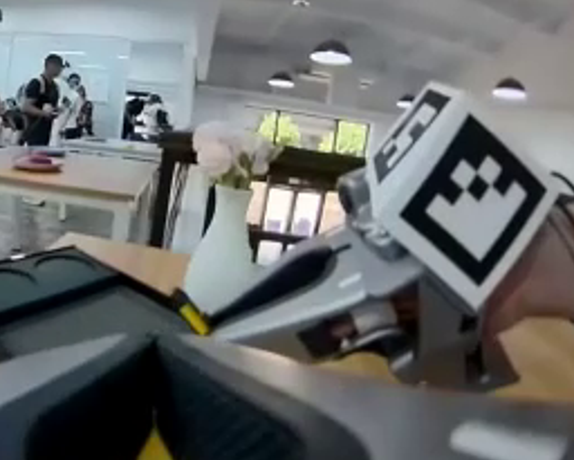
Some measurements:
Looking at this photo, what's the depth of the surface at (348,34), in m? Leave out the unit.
5.80
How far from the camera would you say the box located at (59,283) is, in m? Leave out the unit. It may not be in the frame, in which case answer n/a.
0.33
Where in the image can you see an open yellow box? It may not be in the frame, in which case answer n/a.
n/a
